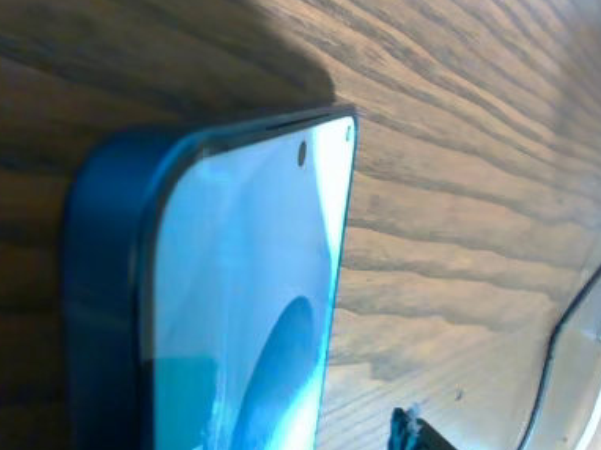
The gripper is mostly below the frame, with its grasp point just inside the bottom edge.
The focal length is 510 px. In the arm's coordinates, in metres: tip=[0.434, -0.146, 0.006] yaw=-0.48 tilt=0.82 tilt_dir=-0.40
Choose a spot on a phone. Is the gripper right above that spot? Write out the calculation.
Phone: at (206, 210)
Spot straight below the gripper: (257, 432)
Offset right in the image ≈ -0.012 m
Offset up in the image ≈ 0.048 m
Image right, in the arm's axes = (cos(yaw), sin(yaw)) = (cos(-0.48), sin(-0.48)) = (0.887, -0.462)
Image up, in the arm's axes = (-sin(yaw), cos(yaw)) = (0.462, 0.887)
Move = offset right × image right + offset up × image up = -0.012 × (0.887, -0.462) + 0.048 × (0.462, 0.887) = (0.012, 0.048) m
Goal = tip + move = (0.434, -0.146) + (0.012, 0.048) = (0.446, -0.098) m
Distance to move = √(0.012² + 0.048²) = 0.049 m
Lined up (within 0.02 m)? 0.049 ≥ 0.02, so no
